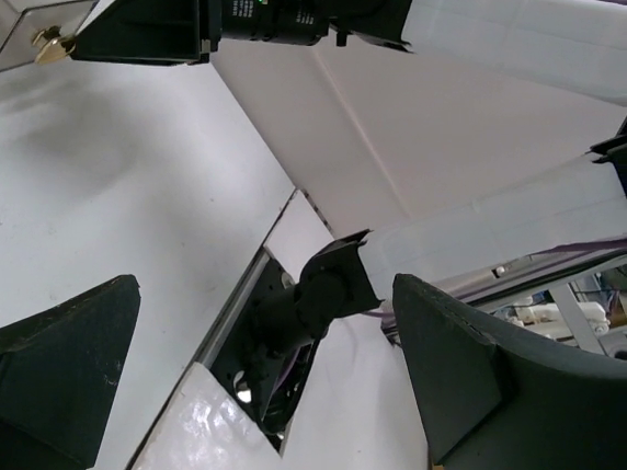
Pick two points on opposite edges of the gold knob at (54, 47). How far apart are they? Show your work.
Actual size ≈ 2.3 cm
Edges: (51, 28), (57, 60)
Size in the image = sqrt((57 - 51)^2 + (60 - 28)^2) = 33 px
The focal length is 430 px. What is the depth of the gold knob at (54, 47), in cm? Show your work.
Distance from the camera = focal length * actual size / size in the image = 430 * 2.3 / 33 = 30.0 cm
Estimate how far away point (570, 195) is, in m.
0.292
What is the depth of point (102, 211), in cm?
35.9
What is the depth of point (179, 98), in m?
0.530
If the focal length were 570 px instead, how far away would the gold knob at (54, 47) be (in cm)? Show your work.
Distance from the camera = focal length * actual size / size in the image = 570 * 2.3 / 33 = 39.7 cm
